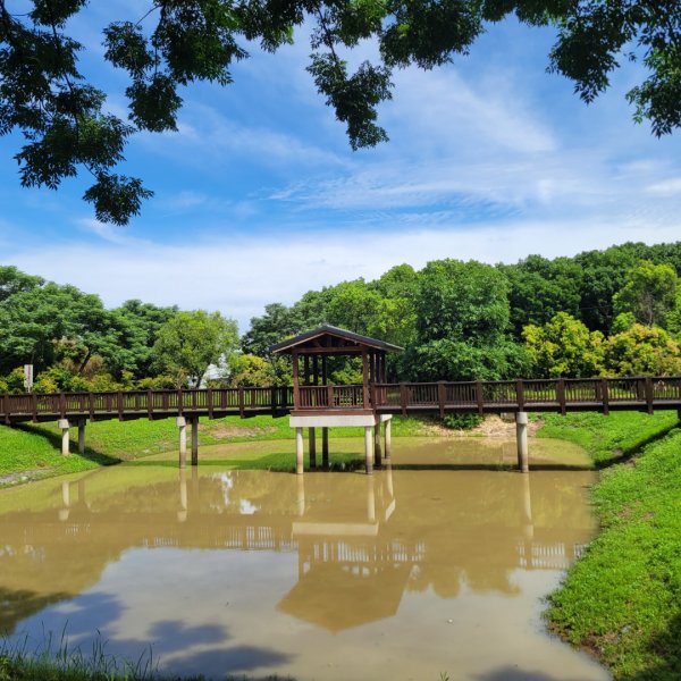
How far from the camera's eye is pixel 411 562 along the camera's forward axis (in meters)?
10.9

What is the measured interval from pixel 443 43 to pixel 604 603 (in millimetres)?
7286

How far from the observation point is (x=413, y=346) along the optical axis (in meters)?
32.4

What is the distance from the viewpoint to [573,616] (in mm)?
7668

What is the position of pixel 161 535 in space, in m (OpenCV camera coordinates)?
(-4.31, 4.69, 13.88)

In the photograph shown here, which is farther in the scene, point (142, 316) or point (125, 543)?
point (142, 316)

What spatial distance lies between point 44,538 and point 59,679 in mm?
9398

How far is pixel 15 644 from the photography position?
25.5ft

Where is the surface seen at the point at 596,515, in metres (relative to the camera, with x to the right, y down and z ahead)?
(5.90, 4.05, 13.28)

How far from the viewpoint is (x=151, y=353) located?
40625 mm

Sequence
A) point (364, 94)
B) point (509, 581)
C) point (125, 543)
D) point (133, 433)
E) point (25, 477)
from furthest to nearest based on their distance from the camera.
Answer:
1. point (133, 433)
2. point (25, 477)
3. point (125, 543)
4. point (509, 581)
5. point (364, 94)

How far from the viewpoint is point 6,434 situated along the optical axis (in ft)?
75.5

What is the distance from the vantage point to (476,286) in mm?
32750

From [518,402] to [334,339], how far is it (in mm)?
6654

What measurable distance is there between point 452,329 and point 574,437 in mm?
8495

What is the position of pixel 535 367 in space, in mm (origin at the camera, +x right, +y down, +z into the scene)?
(12436, 1704, 36781)

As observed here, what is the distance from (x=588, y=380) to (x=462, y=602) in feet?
40.8

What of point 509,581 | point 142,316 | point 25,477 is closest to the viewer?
point 509,581

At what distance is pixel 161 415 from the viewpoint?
2309cm

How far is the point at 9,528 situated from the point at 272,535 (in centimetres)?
694

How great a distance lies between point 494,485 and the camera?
17.9 m

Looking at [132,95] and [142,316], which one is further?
[142,316]

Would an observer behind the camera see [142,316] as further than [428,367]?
Yes
